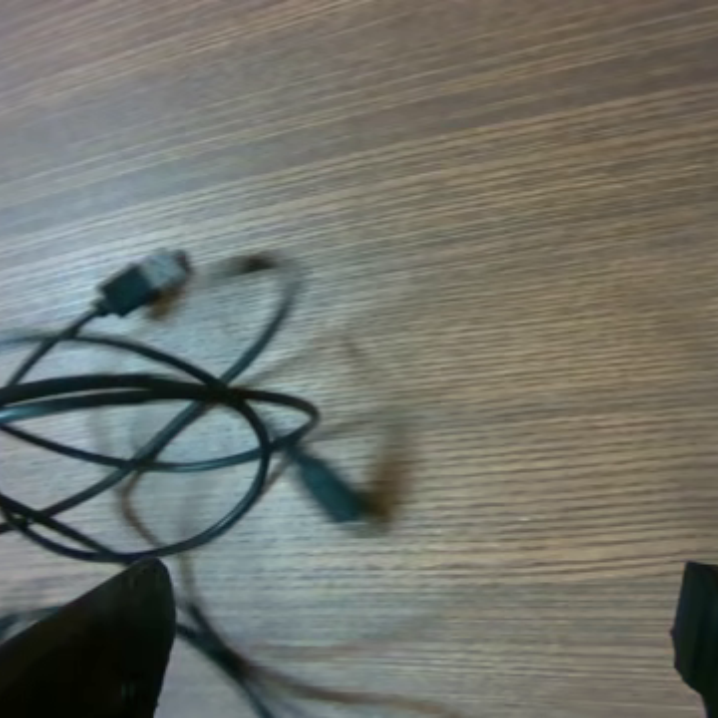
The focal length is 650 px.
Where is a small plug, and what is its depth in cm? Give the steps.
Position in the image: (150, 280)
Edges: (99, 302), (188, 262)
Span in pixels = √((188 − 99)² + (302 − 262)²) = 98 px
Actual span ≈ 4.0 cm
Depth = focal length × actual span / span in pixels = 650 × 4.0 / 98 = 26.5 cm
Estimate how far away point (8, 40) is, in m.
0.283
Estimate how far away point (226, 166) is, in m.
0.248
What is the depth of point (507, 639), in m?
0.206
